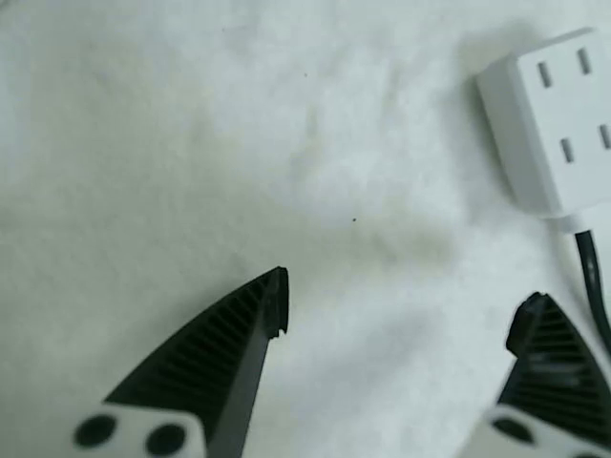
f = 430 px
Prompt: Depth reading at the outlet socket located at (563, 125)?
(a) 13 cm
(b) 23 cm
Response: a

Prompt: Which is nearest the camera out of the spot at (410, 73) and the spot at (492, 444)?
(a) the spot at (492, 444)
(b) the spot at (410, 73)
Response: a

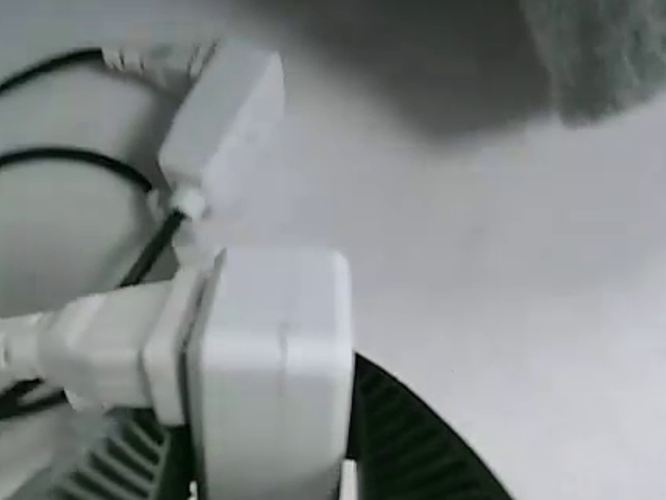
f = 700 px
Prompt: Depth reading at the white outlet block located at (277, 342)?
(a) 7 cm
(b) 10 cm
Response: b

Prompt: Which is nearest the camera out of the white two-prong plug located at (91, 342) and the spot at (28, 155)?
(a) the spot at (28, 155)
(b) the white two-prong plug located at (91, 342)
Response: b

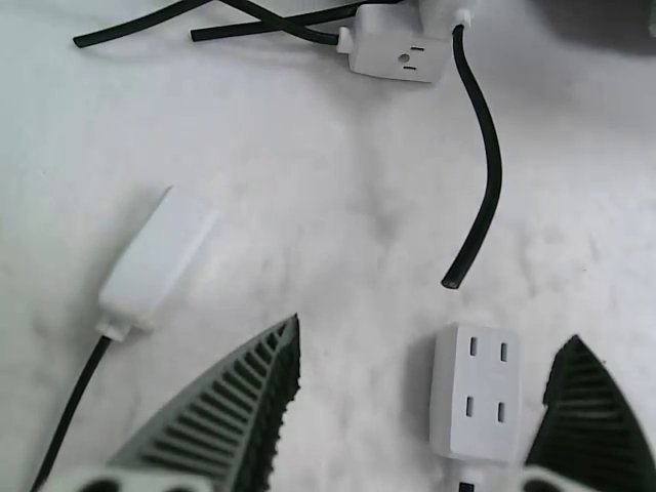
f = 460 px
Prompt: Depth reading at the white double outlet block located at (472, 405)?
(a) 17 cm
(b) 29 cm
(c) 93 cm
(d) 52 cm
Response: a

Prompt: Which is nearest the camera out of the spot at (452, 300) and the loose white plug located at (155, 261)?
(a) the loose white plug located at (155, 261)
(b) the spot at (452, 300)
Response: a

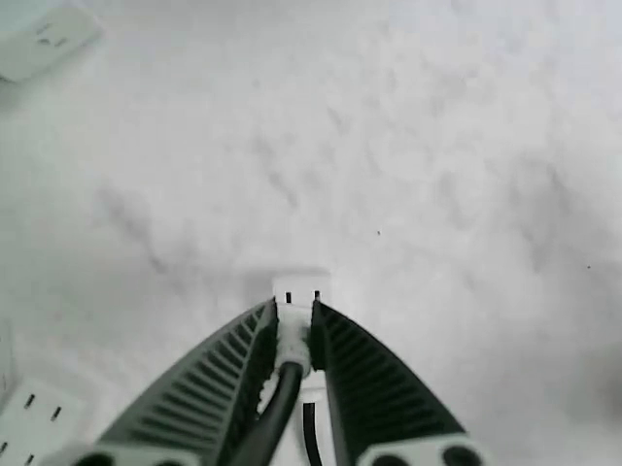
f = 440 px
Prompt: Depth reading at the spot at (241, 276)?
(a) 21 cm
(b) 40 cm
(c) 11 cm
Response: a

